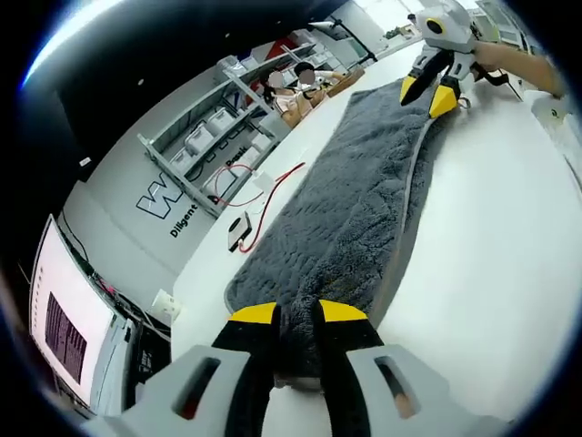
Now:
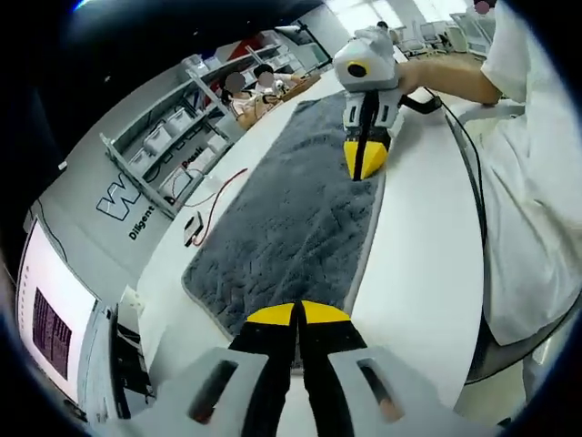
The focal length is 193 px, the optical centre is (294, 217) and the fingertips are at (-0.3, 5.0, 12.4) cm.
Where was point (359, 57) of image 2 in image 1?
[437, 16]
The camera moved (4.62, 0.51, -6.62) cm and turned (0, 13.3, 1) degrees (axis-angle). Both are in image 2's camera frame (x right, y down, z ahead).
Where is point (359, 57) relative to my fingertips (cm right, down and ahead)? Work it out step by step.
In image 1: (437, 16)
Lens distortion: too large to triangulate
Depth ≈ 15.5 cm
Right of the camera ≈ 7.6 cm
Down from the camera ≈ -18.4 cm
From the fingertips = (right, down, depth) - fingertips = (7.6, -18.4, 15.5) - (-0.3, 5.0, 12.4) = (7.9, -23.4, 3.1) cm
If I closed now, would that point be between the fingertips? no
